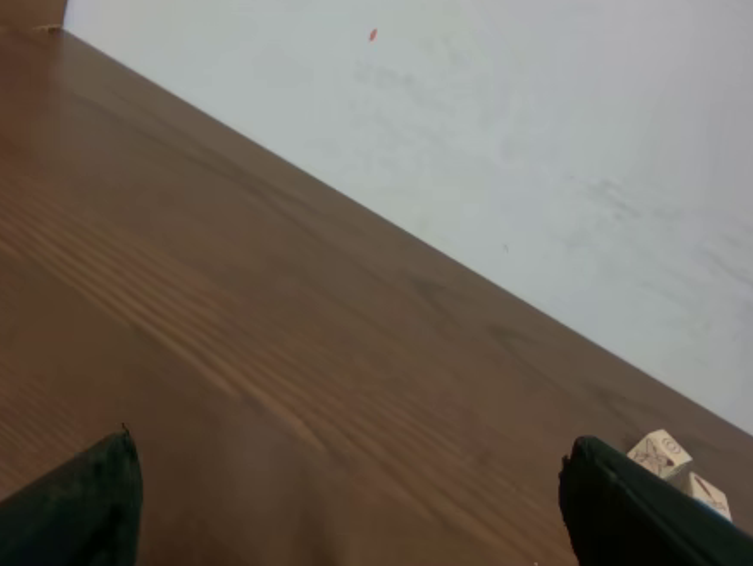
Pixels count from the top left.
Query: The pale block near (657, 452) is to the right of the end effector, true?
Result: Yes.
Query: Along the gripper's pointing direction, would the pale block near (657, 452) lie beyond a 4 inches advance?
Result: Yes.
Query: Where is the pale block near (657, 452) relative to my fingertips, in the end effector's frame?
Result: 9.4 inches to the right, 9.9 inches down, 10.1 inches forward.
